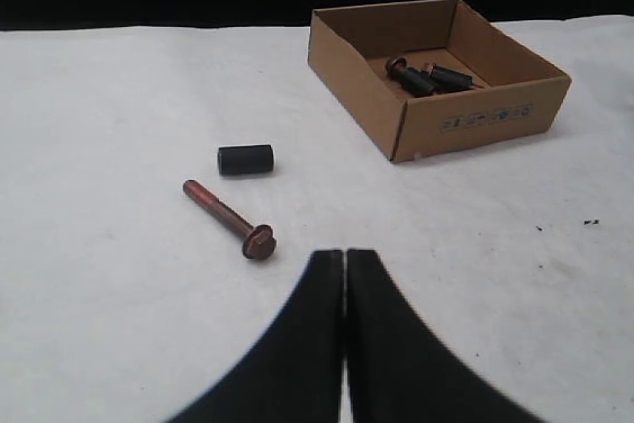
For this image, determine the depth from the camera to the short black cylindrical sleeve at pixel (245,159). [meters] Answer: 0.343 m
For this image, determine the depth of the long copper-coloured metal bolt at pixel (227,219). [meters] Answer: 0.303 m
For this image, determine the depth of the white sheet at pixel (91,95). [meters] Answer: 0.396 m
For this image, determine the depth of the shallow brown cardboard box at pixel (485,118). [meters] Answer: 0.396 m
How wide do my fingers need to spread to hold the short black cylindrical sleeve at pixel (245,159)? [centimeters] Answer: 1.8 cm
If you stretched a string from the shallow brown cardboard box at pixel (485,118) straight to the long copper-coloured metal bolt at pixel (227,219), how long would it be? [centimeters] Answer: 19.8 cm
